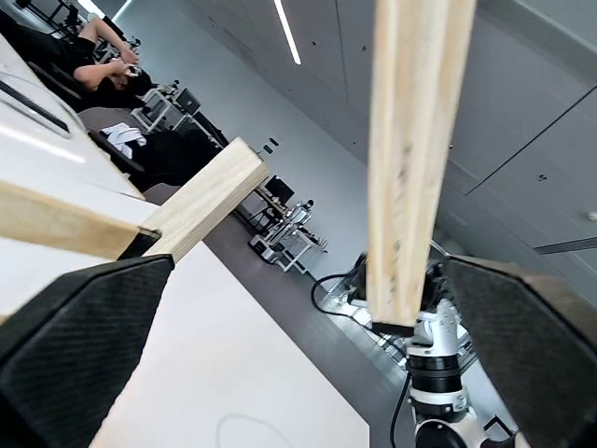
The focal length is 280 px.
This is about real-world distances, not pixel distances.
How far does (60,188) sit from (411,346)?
57.4 cm

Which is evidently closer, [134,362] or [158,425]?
[134,362]

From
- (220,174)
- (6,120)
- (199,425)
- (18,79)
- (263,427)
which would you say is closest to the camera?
(220,174)

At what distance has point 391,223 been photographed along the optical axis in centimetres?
15.0

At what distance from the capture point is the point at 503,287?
0.069 meters

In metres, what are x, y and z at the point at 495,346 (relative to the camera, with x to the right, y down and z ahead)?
(0.048, 0.026, 0.072)

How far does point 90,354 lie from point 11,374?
0.016m

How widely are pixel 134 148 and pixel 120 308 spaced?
172.1 cm

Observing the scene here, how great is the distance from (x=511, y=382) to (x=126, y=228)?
203 millimetres

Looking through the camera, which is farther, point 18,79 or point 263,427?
point 18,79

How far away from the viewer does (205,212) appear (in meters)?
0.207

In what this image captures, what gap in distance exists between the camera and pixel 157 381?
0.284 m

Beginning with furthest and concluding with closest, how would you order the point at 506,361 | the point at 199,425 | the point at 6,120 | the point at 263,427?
the point at 6,120
the point at 263,427
the point at 199,425
the point at 506,361

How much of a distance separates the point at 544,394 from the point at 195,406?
12.51 inches

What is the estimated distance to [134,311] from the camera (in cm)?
7.3

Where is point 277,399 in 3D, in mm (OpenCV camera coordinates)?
(-40, 227, 413)

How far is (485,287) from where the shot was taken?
2.98 inches

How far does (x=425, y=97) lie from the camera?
0.113 metres

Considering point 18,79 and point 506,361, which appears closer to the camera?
point 506,361

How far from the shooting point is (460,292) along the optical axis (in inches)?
3.41

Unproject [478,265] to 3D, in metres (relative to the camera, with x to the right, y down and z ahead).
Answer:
(0.049, 0.006, 0.079)

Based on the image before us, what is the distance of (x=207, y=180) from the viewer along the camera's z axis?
0.214 metres

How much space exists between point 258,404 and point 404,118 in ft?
1.251
